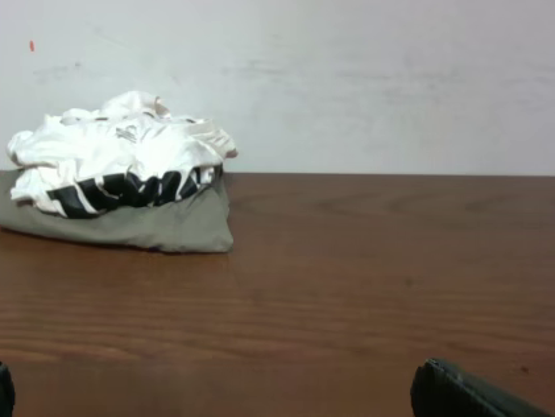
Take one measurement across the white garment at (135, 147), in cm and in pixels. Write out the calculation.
Real size ≈ 23.6 cm
Endpoints: (21, 174), (220, 128)
Size in the image = √((220 - 21)² + (174 - 128)²) = 204 px
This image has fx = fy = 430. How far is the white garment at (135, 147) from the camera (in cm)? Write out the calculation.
Distance from the camera = focal length × real size / size in the image = 430 × 23.6 / 204 = 49.7 cm
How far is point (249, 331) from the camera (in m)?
0.347
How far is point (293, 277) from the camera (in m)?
0.411
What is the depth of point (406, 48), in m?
0.551
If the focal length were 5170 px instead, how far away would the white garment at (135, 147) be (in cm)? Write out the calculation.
Distance from the camera = focal length × real size / size in the image = 5170 × 23.6 / 204 = 598.1 cm
